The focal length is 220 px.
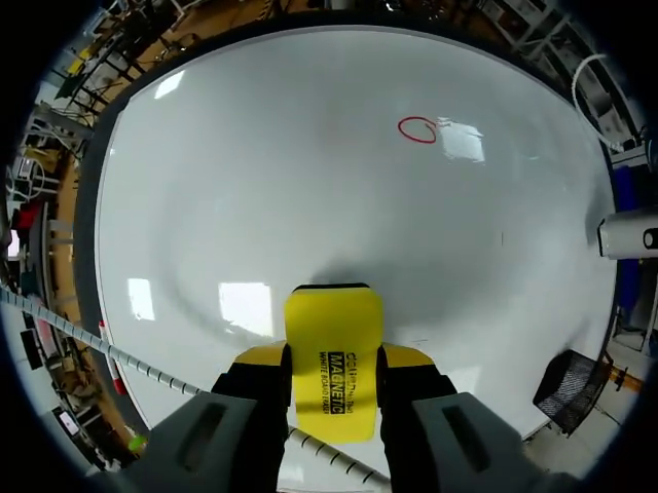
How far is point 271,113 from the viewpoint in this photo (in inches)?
5.54

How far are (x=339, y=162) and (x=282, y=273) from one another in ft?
0.279

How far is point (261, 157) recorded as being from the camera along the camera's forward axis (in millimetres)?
141

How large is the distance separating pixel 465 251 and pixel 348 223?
89mm

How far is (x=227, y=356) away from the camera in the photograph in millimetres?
145

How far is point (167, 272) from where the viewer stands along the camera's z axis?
14.5 centimetres

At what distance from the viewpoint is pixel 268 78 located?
14.1 centimetres

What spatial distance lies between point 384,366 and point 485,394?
0.575 ft

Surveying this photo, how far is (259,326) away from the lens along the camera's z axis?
0.144 metres

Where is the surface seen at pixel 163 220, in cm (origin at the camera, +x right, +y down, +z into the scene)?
(-14.8, -2.7, 14.4)

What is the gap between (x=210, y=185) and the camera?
0.143 metres

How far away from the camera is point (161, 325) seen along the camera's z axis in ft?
0.481

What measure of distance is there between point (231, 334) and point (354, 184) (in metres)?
0.142

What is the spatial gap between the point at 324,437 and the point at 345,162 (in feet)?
0.567

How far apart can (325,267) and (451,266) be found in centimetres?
9.0

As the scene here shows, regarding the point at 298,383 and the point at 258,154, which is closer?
the point at 298,383

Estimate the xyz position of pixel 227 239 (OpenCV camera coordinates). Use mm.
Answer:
(-77, -8, 143)

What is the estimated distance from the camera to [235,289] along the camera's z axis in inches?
5.66

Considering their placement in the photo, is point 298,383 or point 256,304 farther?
point 256,304

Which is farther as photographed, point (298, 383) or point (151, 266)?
point (151, 266)

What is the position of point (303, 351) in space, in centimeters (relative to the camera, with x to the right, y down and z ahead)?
(-1.4, 4.7, 9.3)
